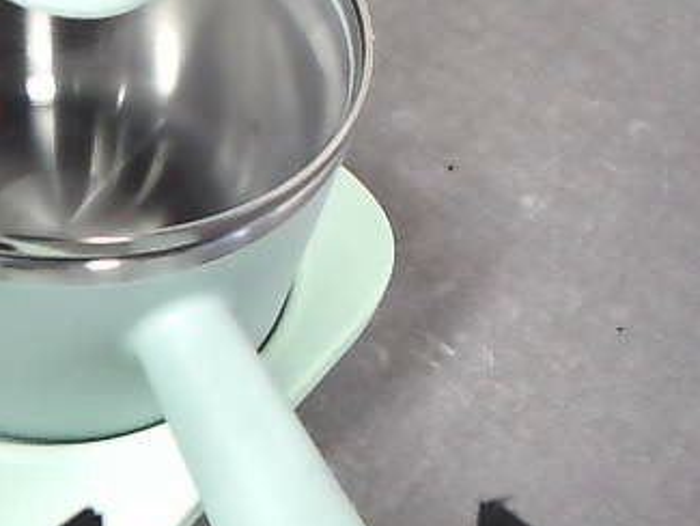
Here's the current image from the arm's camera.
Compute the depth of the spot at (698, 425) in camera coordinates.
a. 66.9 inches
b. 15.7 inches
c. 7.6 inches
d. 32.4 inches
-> b. 15.7 inches
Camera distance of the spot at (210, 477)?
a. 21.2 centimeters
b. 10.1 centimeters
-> a. 21.2 centimeters
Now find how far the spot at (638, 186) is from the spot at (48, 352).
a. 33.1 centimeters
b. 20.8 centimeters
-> a. 33.1 centimeters
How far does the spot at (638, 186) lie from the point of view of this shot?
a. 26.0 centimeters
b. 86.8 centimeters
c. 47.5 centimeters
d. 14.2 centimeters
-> c. 47.5 centimeters
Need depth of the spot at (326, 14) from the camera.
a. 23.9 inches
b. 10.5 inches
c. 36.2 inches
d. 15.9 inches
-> b. 10.5 inches
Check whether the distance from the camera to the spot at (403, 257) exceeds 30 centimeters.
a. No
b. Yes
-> b. Yes
